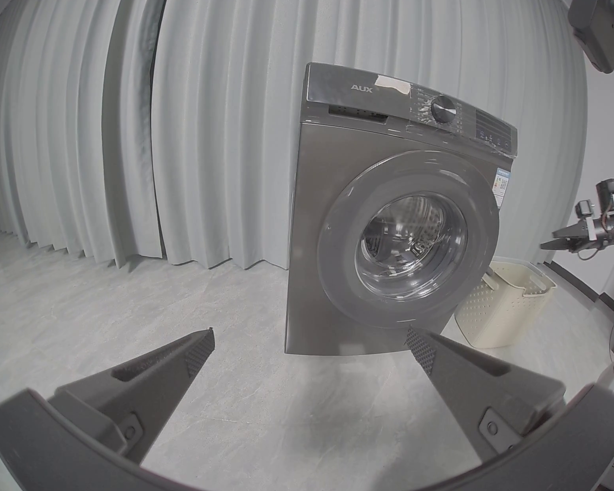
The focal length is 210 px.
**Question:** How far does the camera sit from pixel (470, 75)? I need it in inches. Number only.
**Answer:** 26.6

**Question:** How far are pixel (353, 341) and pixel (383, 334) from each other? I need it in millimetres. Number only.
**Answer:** 104

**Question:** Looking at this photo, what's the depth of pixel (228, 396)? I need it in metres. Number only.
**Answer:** 0.524

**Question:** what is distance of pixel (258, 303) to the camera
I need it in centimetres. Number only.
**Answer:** 90.6

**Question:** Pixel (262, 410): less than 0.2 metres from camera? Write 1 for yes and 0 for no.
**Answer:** 0

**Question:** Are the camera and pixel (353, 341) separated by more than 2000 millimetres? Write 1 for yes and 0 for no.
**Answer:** 0

